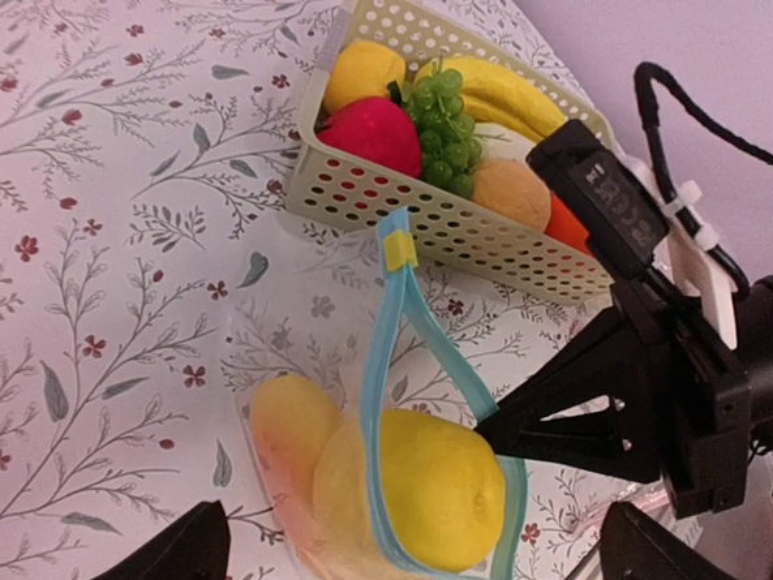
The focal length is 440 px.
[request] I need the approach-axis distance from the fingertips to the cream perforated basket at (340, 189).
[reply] 8.0 inches
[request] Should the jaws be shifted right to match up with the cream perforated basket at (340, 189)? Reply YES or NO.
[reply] NO
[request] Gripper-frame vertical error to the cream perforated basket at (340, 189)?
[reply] up by 1.5 inches
